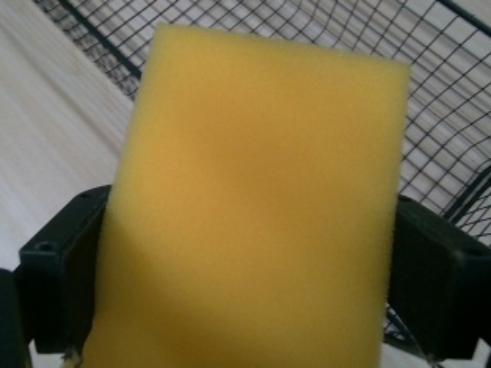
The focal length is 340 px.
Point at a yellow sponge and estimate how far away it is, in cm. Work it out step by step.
Location: (240, 281)
Endpoints: (112, 193), (391, 224)
Span in pixels = √((391 - 112)² + (224 - 193)²) = 281 px
True span ≈ 6.6 cm
Depth = focal length · true span / span in pixels = 340 · 6.6 / 281 = 8.0 cm
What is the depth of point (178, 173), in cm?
7.9
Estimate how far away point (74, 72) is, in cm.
25.7
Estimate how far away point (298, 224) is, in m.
0.08
